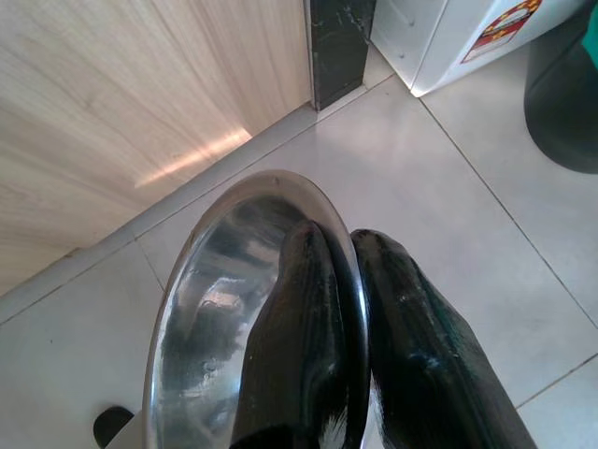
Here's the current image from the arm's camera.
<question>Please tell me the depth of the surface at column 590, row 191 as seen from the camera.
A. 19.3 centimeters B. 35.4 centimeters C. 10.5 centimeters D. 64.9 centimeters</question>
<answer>D. 64.9 centimeters</answer>
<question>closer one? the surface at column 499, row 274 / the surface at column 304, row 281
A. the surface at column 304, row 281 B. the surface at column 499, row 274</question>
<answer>A. the surface at column 304, row 281</answer>
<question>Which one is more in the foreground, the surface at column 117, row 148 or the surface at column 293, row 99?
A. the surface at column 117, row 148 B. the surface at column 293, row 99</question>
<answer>A. the surface at column 117, row 148</answer>
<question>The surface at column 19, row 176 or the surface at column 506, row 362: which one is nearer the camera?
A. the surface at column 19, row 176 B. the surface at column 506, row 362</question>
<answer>A. the surface at column 19, row 176</answer>
